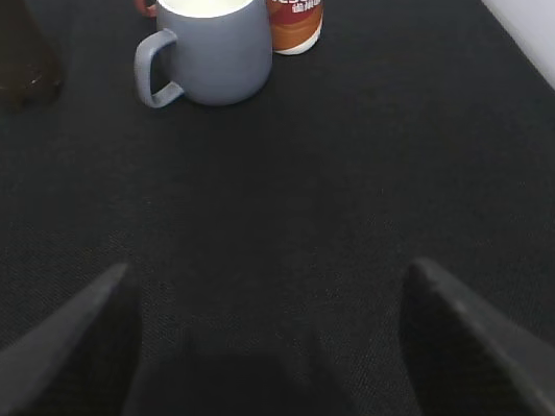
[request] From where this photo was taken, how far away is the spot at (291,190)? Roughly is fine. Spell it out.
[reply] twelve inches
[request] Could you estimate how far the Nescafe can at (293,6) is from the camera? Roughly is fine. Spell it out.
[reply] fourteen inches
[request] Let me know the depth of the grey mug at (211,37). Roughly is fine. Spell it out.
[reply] twelve inches
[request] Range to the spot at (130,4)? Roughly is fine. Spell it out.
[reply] seventeen inches
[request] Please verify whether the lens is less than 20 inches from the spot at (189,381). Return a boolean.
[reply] true
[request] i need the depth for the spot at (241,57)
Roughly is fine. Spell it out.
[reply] thirteen inches
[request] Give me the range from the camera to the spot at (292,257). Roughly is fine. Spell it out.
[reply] eleven inches
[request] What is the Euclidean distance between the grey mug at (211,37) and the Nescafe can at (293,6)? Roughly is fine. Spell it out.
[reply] three inches
